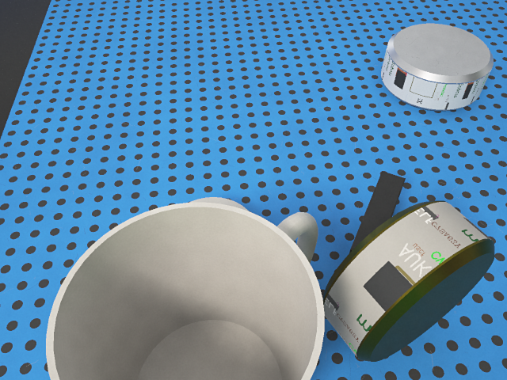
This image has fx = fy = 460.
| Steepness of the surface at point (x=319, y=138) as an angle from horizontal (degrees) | 0 degrees |
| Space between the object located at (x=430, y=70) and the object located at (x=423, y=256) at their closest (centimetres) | 15 centimeters |
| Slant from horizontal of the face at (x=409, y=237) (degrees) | 13 degrees |
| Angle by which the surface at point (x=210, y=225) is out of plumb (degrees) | 4 degrees |
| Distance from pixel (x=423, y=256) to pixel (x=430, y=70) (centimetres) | 22 centimeters |
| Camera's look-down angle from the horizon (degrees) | 50 degrees |
